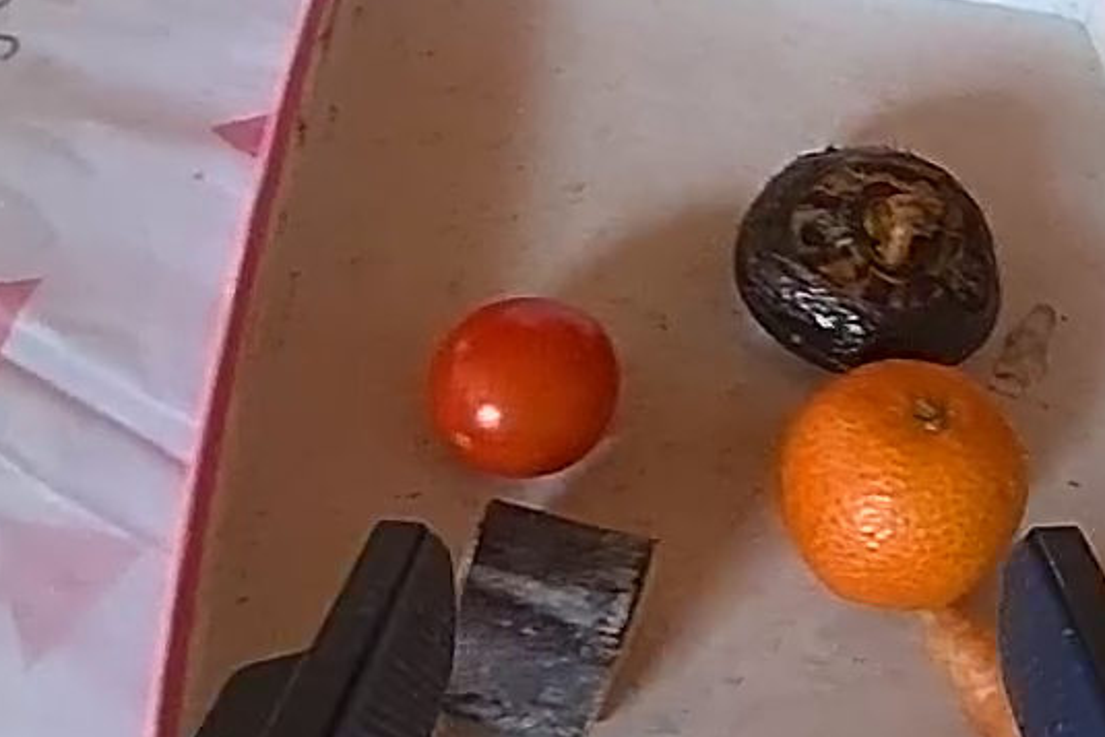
<question>Which way would a fan aimed from the orange at x=897, y=459 at the tomato at x=519, y=385 push the air, left or right as seen by the camera?</question>
<answer>left</answer>
<question>Viewed in portrait after a clockwise quarter-turn, does the orange at x=897, y=459 lie toward the top or bottom?</question>
<answer>bottom</answer>
<question>If a robot asked for the leftmost of the dark fruit at x=862, y=254 and the tomato at x=519, y=385 picked the dark fruit at x=862, y=254, did it make a mistake?</question>
<answer>yes</answer>
<question>Starting from the centre of the picture, which direction leads away from the dark fruit at x=862, y=254, left or right?</question>
<answer>left</answer>
<question>If this photo were rotated 180 degrees, which would then sit nearer the top edge, the dark fruit at x=862, y=254 or the orange at x=897, y=459?</question>
<answer>the orange</answer>
